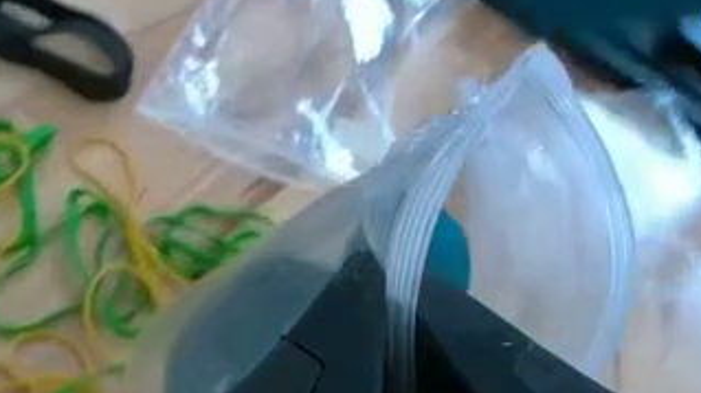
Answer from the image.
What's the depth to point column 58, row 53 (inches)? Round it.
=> ~15in.
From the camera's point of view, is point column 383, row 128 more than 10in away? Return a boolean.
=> True
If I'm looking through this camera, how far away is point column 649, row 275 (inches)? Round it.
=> ~18in.
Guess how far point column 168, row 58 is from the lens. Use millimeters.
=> ~378mm.
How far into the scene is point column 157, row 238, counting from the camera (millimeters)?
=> ~330mm.
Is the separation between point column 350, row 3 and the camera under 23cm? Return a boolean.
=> False
